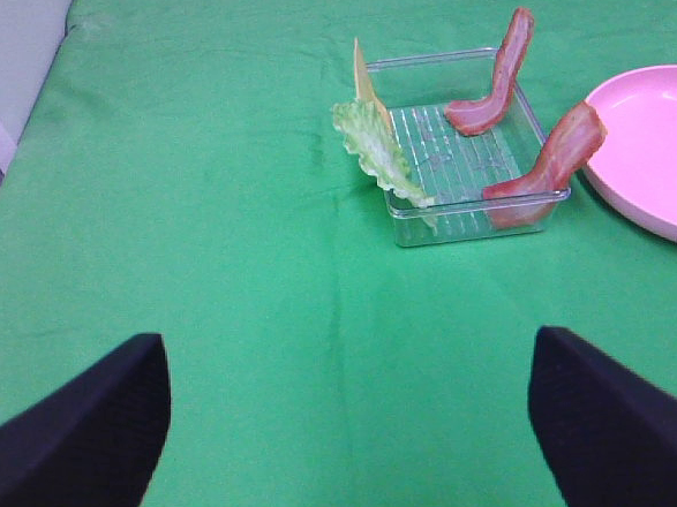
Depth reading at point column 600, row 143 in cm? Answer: 38.4
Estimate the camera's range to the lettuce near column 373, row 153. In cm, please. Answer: 41.4
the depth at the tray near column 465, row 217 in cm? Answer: 42.4
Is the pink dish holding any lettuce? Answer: No, no lettuce is visible in the pink dish.
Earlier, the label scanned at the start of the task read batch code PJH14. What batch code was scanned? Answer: The scanned batch code was PJH14.
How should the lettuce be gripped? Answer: Gently, without crushing it
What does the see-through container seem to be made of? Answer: Clear plastic
